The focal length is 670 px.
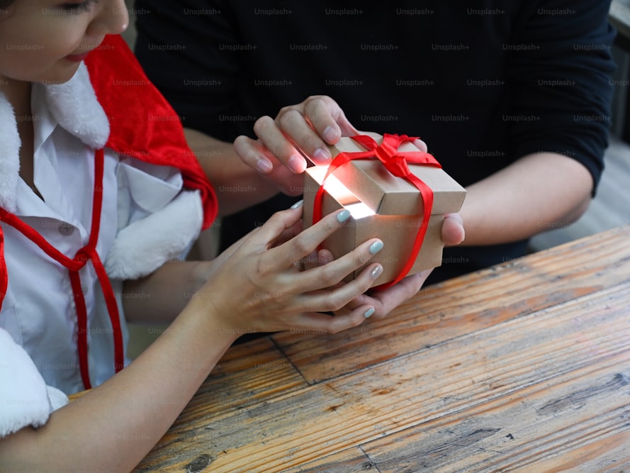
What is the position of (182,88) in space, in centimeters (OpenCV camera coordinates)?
(-26, -29, 131)

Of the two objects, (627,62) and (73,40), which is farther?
(627,62)

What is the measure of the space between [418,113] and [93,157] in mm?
660

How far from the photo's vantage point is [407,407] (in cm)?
79

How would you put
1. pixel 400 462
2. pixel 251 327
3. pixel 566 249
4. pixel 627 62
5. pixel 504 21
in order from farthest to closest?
pixel 627 62
pixel 504 21
pixel 566 249
pixel 251 327
pixel 400 462

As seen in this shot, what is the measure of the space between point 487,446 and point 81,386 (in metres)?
0.64

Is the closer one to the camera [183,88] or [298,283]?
[298,283]

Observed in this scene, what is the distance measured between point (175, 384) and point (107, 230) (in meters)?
0.36

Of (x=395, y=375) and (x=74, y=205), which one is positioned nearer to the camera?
(x=395, y=375)

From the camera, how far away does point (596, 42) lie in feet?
4.26

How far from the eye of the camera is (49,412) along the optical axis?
0.73m

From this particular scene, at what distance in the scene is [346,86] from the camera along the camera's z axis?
1317 millimetres

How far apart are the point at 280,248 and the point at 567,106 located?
2.47 feet

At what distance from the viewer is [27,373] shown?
27.9 inches

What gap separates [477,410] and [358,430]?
0.14 m

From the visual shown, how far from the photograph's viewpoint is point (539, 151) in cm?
130

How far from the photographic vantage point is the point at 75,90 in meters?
0.96

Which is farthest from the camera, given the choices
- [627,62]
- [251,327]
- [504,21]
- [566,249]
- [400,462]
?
[627,62]

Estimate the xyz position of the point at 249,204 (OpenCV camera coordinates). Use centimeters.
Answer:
(-13, -6, 130)

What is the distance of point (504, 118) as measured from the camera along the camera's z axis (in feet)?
4.63

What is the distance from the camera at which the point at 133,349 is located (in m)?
1.84

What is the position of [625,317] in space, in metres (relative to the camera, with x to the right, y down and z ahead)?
(0.42, 0.11, 0.90)

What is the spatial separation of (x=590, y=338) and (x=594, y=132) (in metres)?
0.57
